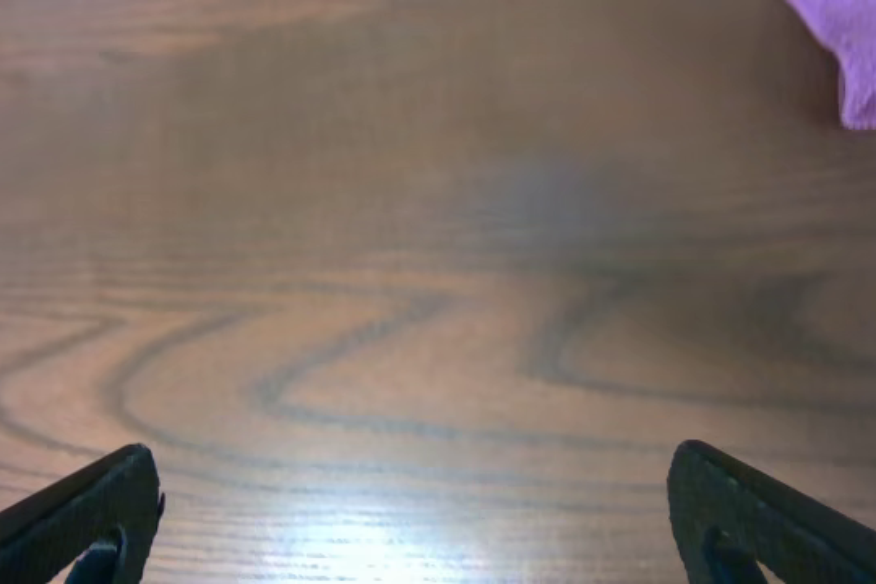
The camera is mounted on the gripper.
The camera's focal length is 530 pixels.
1. Distance, please: fingertips to the purple cloth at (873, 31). Use millimeters.
~269 mm
